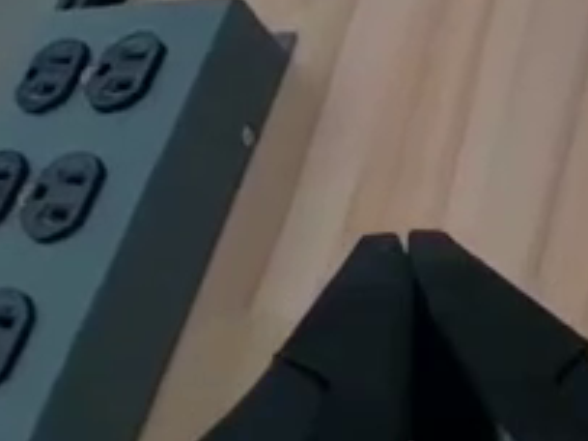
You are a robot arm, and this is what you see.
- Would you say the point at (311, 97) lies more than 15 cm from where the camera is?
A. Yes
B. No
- A. Yes
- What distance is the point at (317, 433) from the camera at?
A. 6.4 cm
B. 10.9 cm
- A. 6.4 cm
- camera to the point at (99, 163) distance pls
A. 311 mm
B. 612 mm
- A. 311 mm
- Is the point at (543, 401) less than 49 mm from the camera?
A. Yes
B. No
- B. No
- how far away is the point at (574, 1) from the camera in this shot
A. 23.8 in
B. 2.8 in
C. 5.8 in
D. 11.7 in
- D. 11.7 in
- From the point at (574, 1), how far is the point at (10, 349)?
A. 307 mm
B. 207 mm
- B. 207 mm
